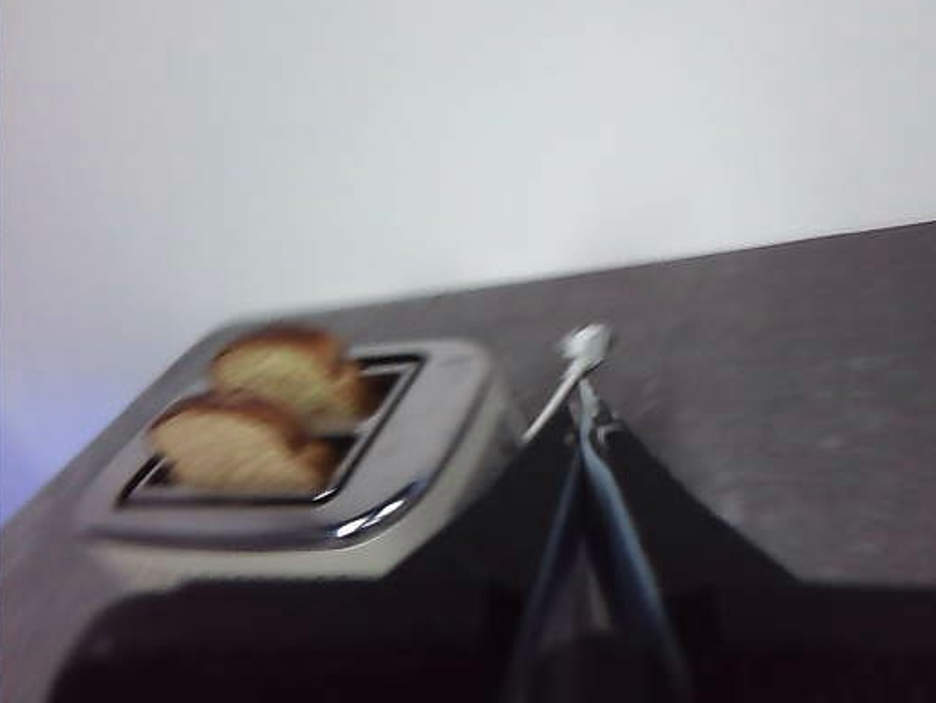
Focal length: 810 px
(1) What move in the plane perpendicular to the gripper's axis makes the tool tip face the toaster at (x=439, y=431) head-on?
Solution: 3.0 in left; 6.5 in down.
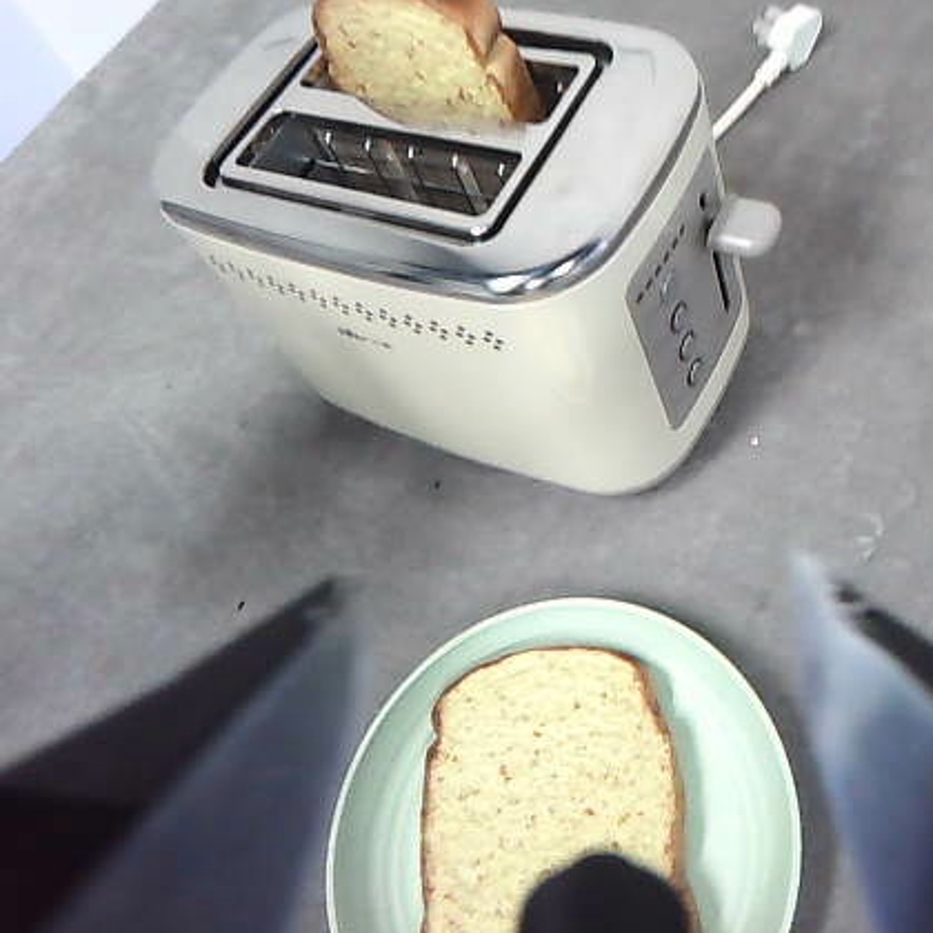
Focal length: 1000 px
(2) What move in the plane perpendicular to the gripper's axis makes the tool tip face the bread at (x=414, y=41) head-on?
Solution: 3.0 in left; 2.4 in up.
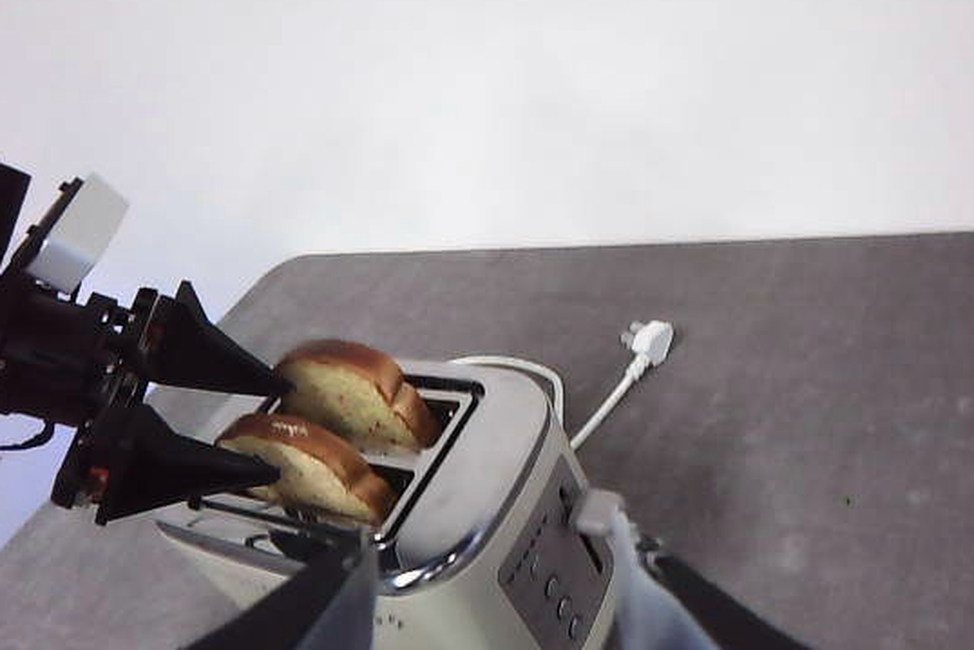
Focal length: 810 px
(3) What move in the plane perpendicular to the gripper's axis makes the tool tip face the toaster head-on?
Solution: 0.1 in left; 7.0 in down.
